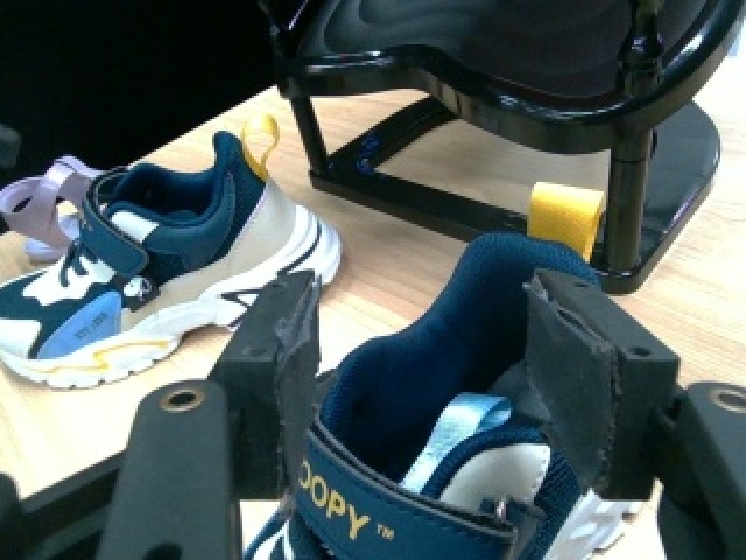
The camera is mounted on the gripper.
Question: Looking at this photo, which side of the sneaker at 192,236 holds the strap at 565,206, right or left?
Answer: right

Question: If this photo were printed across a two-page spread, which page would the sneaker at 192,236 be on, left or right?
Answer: left

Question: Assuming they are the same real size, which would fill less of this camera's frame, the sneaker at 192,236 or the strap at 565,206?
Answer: the sneaker

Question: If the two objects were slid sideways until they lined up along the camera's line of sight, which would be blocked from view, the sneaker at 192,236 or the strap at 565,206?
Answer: the sneaker

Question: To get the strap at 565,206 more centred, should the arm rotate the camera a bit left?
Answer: no

